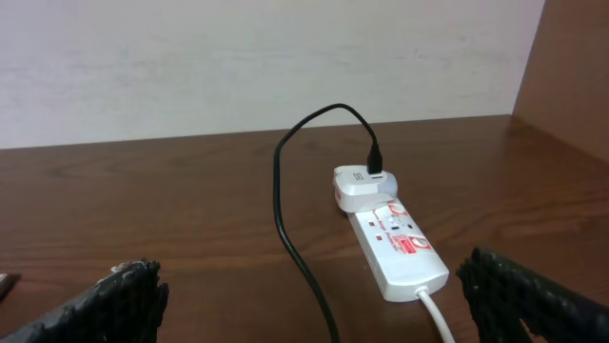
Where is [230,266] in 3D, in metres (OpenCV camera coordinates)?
(-0.071, 0.097, 0.310)

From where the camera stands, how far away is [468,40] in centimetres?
58.2

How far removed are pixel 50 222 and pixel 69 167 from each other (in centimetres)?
14.6

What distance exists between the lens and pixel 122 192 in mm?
419

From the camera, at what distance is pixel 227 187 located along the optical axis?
431mm

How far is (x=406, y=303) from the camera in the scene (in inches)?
10.68

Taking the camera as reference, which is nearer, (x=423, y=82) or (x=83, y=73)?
(x=83, y=73)

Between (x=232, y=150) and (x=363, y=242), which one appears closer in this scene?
(x=363, y=242)

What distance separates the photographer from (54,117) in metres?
0.541

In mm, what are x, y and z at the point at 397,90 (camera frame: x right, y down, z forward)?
(190, -156, 612)

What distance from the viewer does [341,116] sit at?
2.045ft

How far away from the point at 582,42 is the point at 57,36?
2.866 ft

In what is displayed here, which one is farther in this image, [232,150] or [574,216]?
[232,150]

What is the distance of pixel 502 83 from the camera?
636mm

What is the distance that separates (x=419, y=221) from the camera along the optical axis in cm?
36.6

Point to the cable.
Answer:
(277, 200)

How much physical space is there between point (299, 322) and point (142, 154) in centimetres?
39.8

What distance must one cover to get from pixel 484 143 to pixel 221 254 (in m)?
0.479

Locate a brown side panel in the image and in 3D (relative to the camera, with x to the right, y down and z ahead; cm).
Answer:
(571, 67), at (48.6, -18.4, 55.0)
